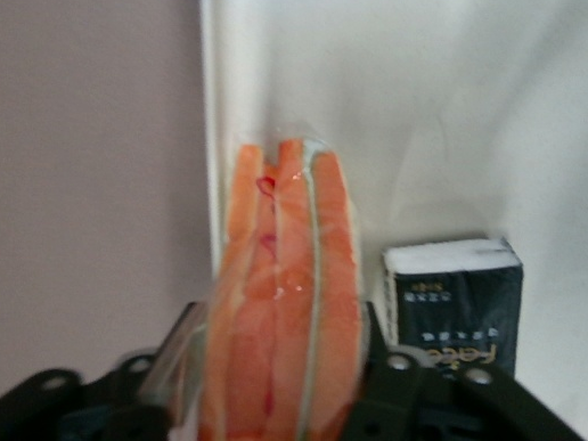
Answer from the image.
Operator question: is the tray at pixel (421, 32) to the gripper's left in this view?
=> No.
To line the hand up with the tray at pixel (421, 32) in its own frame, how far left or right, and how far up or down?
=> Right: 50 millimeters / up: 102 millimeters.
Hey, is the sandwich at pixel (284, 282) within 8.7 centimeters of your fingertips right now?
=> Yes.
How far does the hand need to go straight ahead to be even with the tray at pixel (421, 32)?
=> 22 millimeters.
